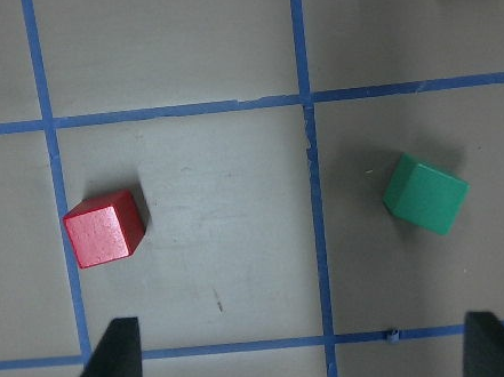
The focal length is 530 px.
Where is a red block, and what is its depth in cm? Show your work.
Position in the image: (105, 227)
Endpoints: (71, 240), (140, 217)
Size in pixels = sqrt((140 - 71)**2 + (240 - 217)**2) = 73 px
True size ~ 6.4 cm
Distance = focal length * true size / size in pixels = 530 * 6.4 / 73 = 46.5 cm
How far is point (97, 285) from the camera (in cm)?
51.8
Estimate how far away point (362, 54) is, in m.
0.474
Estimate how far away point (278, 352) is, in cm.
52.3
